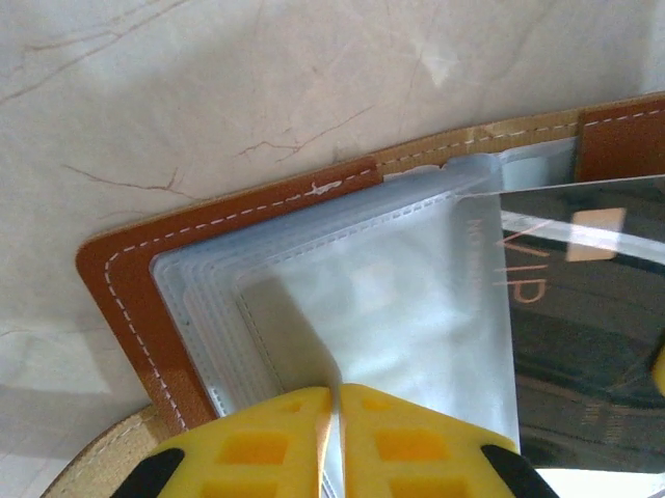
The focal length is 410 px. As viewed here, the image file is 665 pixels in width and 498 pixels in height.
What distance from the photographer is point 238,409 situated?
0.087 m

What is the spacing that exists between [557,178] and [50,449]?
0.124 metres

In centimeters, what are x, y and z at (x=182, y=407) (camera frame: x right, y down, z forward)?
(-3.1, 3.4, 8.7)

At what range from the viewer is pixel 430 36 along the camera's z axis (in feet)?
0.248

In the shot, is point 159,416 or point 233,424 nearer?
point 233,424

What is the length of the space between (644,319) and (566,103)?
0.049 meters

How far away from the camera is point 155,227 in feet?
0.234

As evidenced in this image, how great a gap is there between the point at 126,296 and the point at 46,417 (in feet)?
0.121

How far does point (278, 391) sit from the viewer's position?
8.1 centimetres

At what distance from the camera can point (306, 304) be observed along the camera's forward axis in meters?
0.072

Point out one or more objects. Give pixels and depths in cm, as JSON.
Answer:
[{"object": "card holder", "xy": [125, 302], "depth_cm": 7.4}, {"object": "dark credit card", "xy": [582, 310], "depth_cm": 8.3}]

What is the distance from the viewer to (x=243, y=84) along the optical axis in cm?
6.9

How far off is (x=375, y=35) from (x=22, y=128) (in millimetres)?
60

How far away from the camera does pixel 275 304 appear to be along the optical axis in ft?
0.235

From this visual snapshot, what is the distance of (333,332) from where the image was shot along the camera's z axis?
0.076 metres

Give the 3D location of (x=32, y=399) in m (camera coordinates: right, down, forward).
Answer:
(-0.060, 0.030, 0.082)
